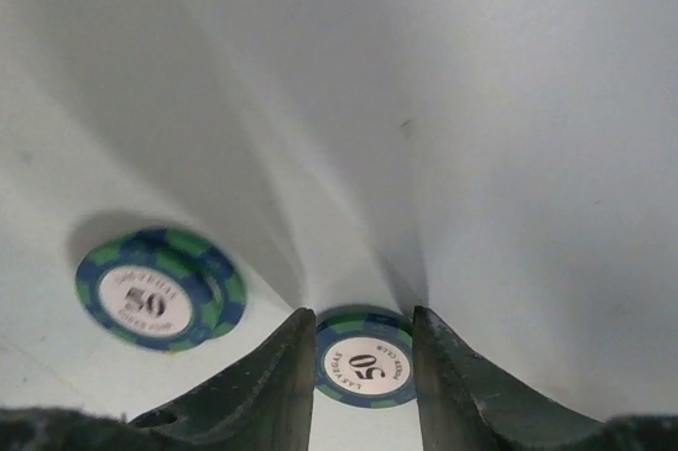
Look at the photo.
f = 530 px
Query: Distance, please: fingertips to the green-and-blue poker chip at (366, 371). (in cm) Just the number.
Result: 1.9
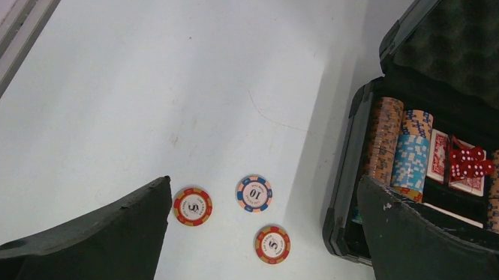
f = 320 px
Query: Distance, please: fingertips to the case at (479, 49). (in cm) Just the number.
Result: 33.8
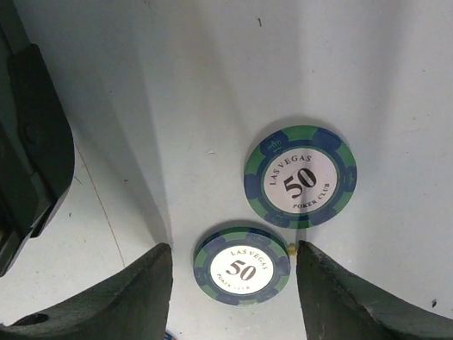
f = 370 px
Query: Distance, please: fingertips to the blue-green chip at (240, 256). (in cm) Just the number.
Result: 0.4
